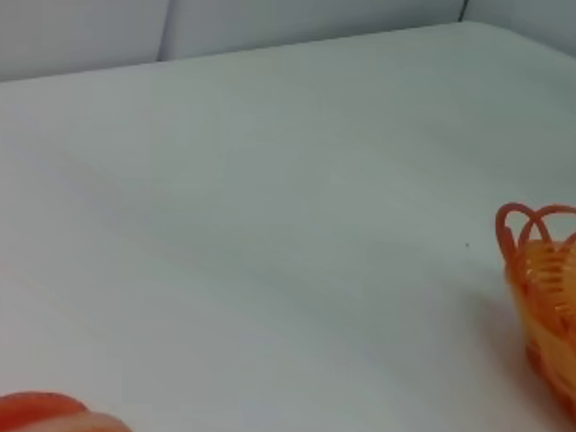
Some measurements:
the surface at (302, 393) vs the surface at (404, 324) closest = The surface at (302, 393).
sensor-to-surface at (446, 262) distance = 47.8 centimeters.
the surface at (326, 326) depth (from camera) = 40.5 centimeters.
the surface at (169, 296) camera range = 39.6 centimeters.
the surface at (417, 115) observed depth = 65.3 centimeters.
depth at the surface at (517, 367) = 41.3 centimeters.
